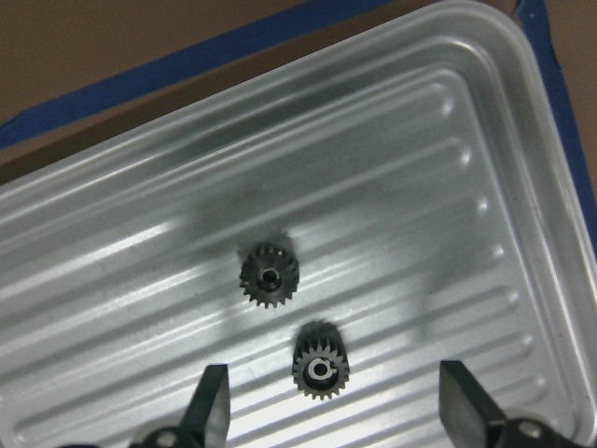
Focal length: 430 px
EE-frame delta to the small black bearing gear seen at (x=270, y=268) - Left by 0.9 inches, up by 1.7 inches and back by 0.1 inches
